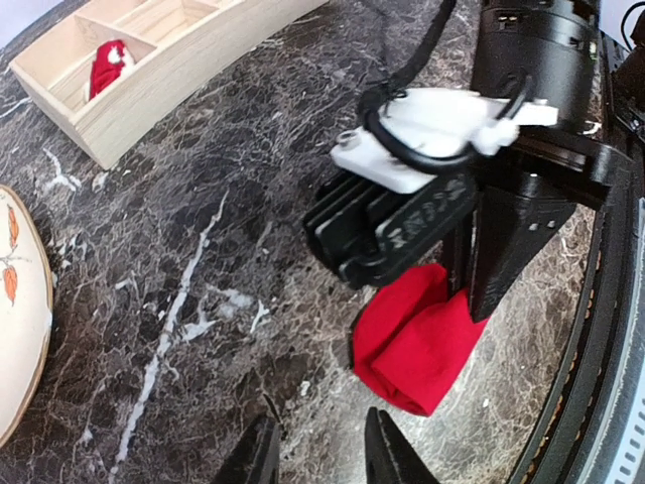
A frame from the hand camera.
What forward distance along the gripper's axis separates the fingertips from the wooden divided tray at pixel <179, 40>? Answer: Around 17.6 centimetres.
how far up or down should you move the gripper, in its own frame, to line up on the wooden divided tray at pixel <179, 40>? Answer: 13.2 centimetres up.
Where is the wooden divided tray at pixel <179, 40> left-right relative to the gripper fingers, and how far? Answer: 9.5 centimetres left.
